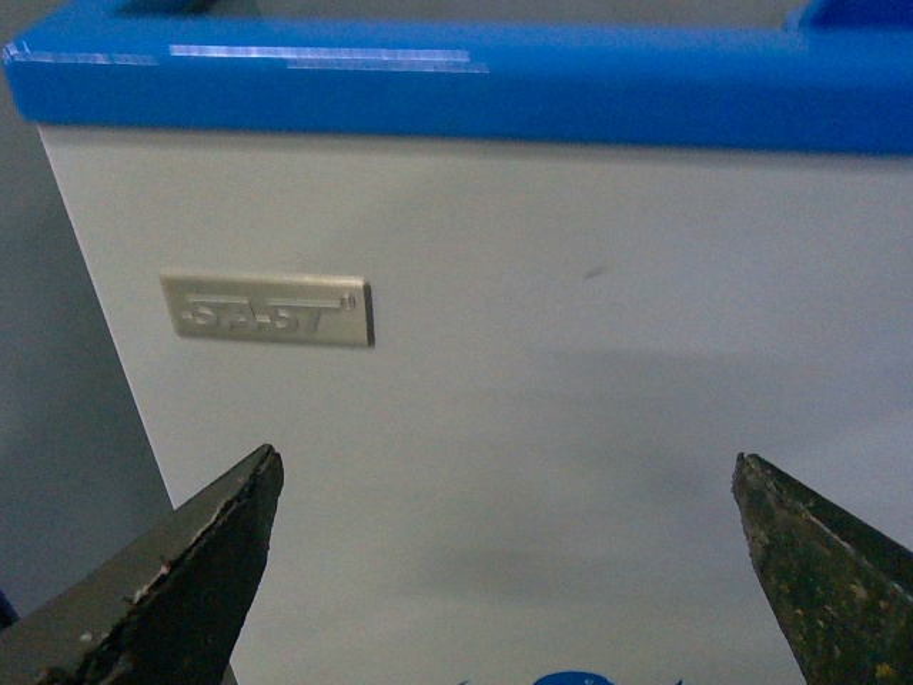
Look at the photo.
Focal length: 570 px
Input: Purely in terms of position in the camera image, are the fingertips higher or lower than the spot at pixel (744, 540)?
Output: The fingertips are higher in the camera image.
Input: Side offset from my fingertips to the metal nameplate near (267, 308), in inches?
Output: 3.1 in to the left, more or less.
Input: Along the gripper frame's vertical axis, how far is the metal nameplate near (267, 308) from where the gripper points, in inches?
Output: It's 1.0 in down.
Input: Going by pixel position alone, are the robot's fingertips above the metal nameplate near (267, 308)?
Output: No.
